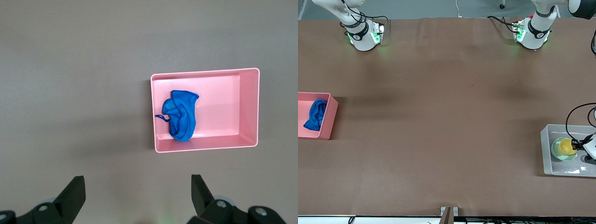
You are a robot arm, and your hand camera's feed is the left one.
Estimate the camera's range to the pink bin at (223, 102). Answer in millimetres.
641 millimetres.

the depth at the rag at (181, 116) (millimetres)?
Roughly 623 millimetres.

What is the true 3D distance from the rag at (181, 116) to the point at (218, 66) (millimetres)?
About 217 millimetres, straight-line.

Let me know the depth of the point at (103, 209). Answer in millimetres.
Somewhere near 708 millimetres.

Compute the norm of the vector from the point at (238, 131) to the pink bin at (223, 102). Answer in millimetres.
It's about 120 millimetres.

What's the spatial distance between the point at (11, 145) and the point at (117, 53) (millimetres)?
It's about 523 millimetres.

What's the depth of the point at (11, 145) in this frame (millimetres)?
Somewhere near 668 millimetres.

